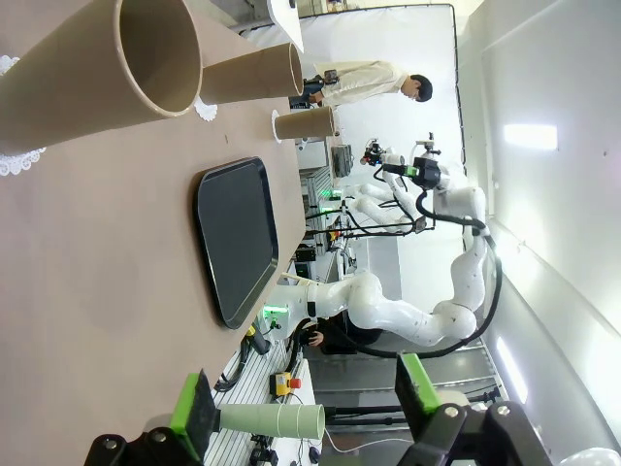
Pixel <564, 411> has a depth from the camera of 197 centimetres.
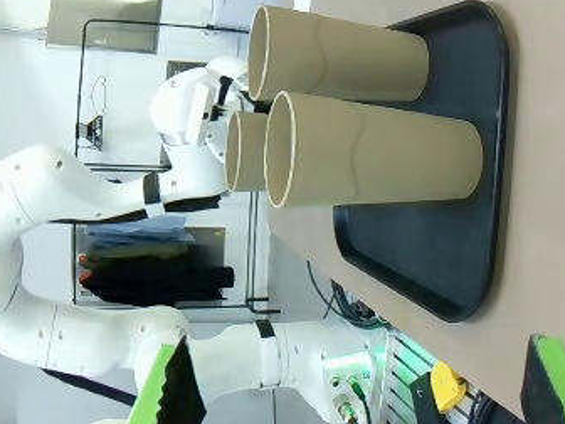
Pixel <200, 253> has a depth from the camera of 415 centimetres.
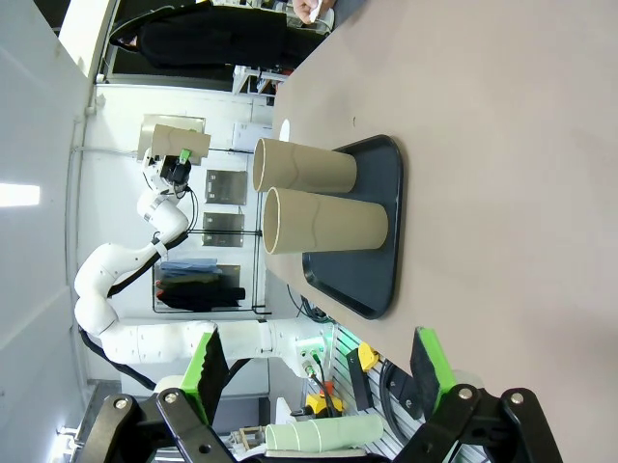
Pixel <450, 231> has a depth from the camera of 36 centimetres.
